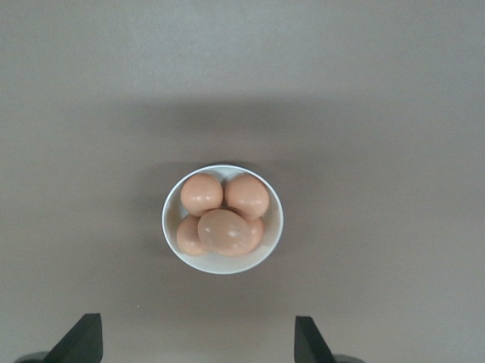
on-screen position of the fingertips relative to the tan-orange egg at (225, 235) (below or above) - below
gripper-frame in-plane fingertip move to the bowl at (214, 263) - 0.3 cm right, then 2.4 cm down
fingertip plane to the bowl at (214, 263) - 18.4 cm
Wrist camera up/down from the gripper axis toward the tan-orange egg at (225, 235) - up
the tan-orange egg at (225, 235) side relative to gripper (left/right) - right
